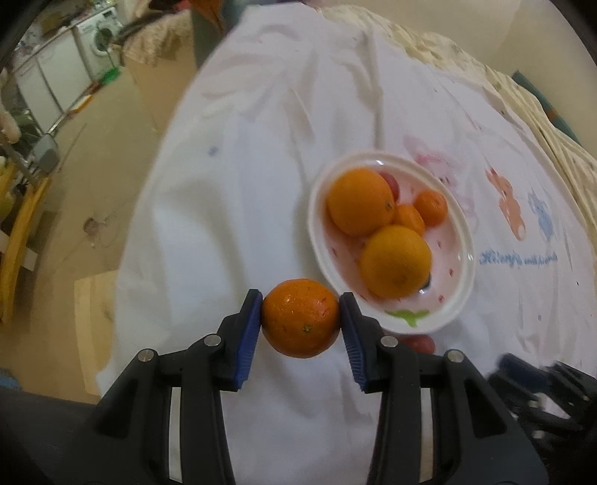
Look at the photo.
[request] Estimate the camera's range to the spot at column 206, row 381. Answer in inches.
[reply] 2.2
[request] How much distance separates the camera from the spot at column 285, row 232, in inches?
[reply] 7.7
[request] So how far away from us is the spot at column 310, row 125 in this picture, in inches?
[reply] 9.9
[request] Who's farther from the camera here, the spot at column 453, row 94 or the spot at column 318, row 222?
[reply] spot at column 453, row 94
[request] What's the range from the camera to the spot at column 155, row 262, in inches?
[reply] 6.4
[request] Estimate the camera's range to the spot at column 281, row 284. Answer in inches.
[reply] 4.6
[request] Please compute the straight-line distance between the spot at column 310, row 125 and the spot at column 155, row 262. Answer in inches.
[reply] 8.8
